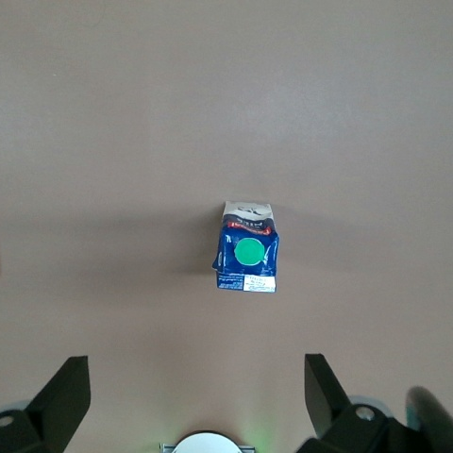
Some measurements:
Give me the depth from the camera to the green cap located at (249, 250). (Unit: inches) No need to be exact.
17 in
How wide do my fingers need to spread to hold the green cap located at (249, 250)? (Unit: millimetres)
35 mm
